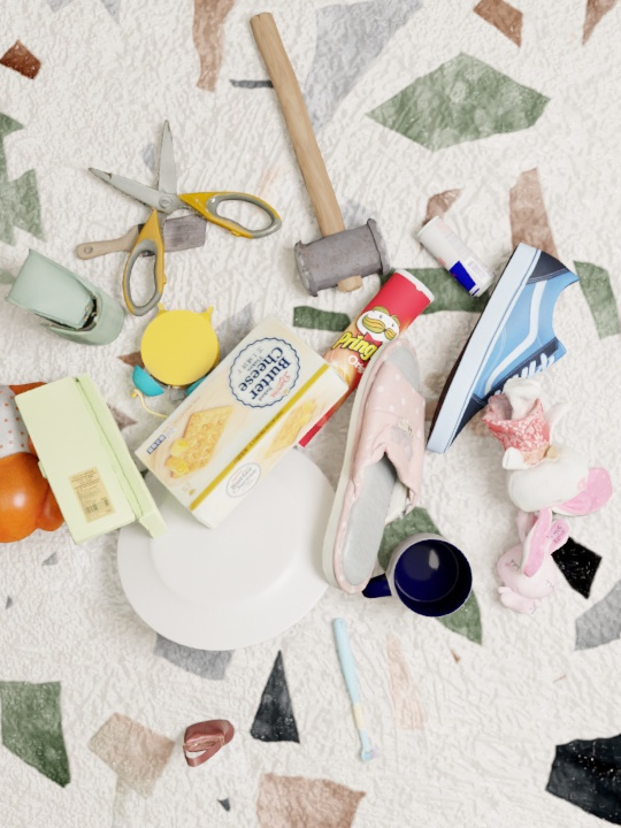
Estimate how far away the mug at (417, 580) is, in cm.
109.2
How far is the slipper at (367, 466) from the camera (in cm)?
107.4
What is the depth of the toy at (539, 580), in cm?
110.7
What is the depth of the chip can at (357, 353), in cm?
113.1
